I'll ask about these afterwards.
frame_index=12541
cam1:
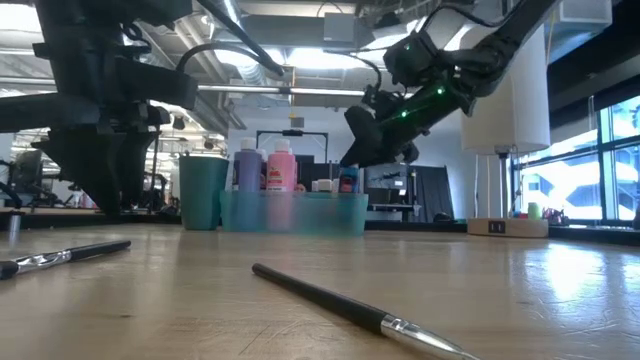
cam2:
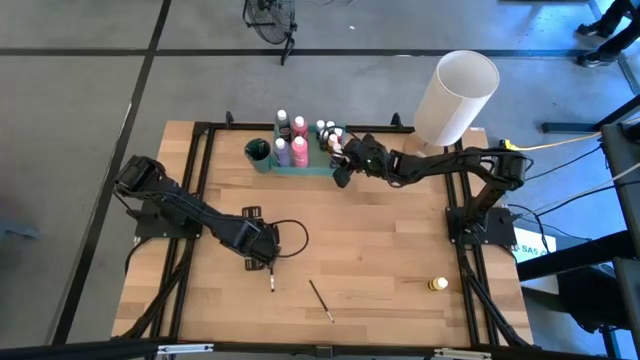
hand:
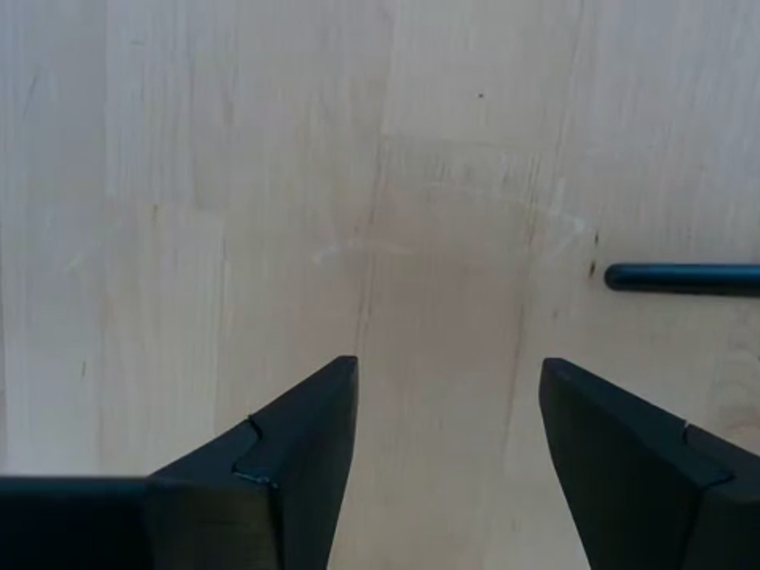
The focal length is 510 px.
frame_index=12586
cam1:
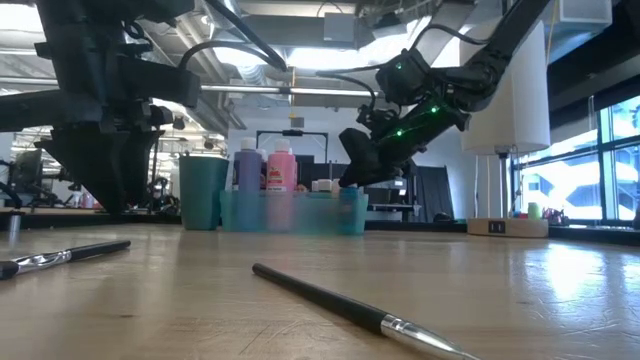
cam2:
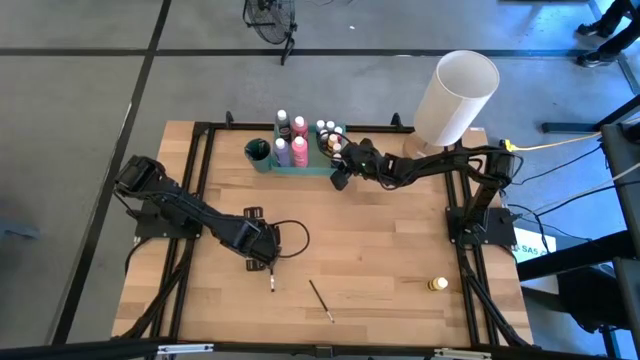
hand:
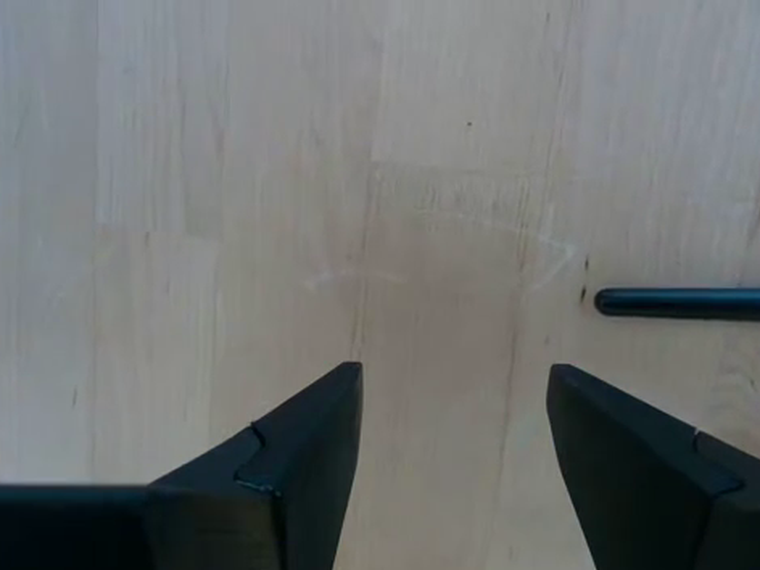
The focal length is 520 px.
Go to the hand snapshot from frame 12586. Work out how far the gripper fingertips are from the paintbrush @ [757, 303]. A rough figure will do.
7 cm.
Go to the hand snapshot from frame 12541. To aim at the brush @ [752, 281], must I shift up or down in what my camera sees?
Up.
